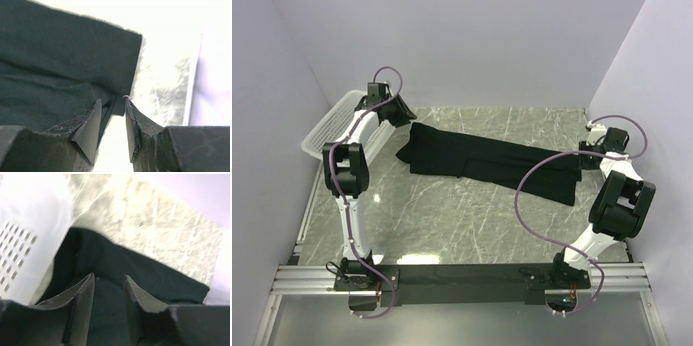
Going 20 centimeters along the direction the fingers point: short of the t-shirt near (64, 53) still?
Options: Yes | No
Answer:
No
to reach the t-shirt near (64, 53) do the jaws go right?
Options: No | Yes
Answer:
No
